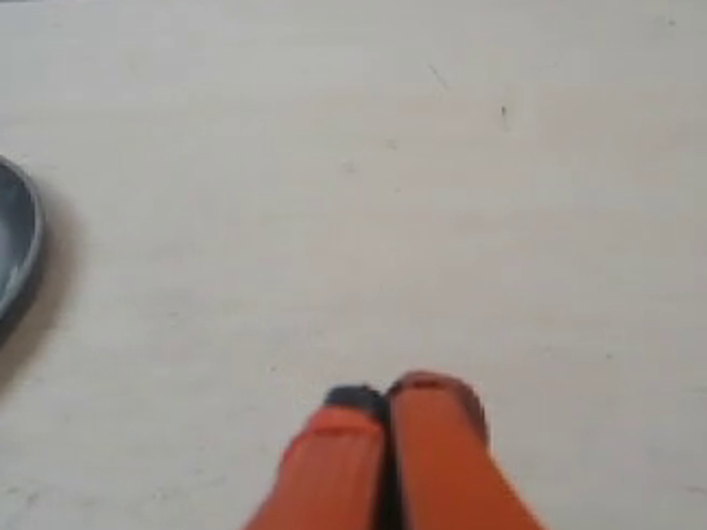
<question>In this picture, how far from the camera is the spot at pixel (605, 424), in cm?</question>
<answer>36 centimeters</answer>
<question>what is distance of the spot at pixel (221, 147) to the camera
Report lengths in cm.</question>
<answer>54 centimeters</answer>
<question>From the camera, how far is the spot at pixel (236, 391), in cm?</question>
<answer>40 centimeters</answer>
